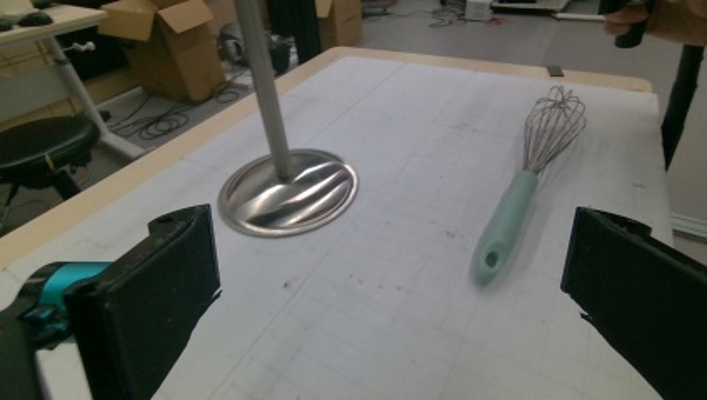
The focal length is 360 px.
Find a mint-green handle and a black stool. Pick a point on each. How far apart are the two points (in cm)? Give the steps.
Mint-green handle: pixel (494, 245), depth ≈ 27.6 cm
Black stool: pixel (45, 145), depth ≈ 93.3 cm
Difference across the image ≈ 92.4 cm
Depth difference = 93.3 - 27.6 = 65.7 cm
Total distance = √(difference across the image² + depth difference²) = √(92.4² + 65.7²) = 113.4 cm
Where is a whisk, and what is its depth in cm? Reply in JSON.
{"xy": [556, 122], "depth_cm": 45.3}
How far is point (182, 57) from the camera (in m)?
1.920
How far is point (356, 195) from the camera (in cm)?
36.9
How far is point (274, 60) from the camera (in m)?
2.391
